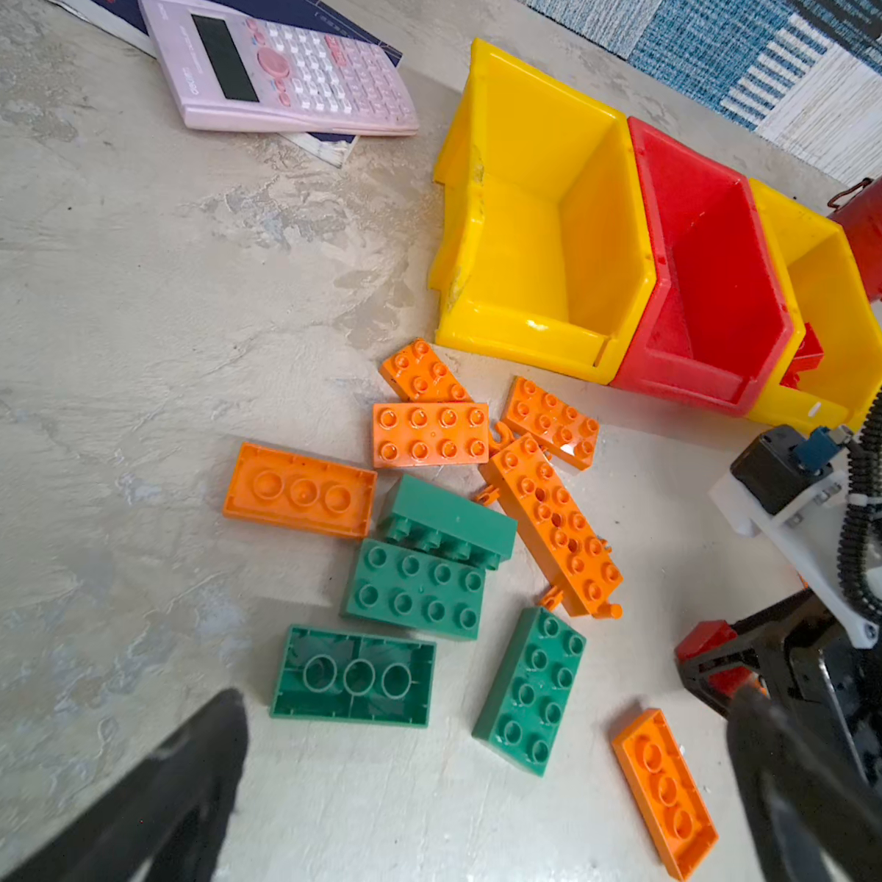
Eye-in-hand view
From the image, estimate how long the orange plate at (418,433) really is. (in cm) No need to be exact.
6 cm
Depth reading at the orange plate at (418,433) in cm? No need to be exact.
26 cm
Which is the far one, the orange lego at (648,755) or the red container at (712,335)?
The red container
Straight-line distance, the orange lego at (648,755) to the red container at (712,335) in cm? No need to be exact.
29 cm
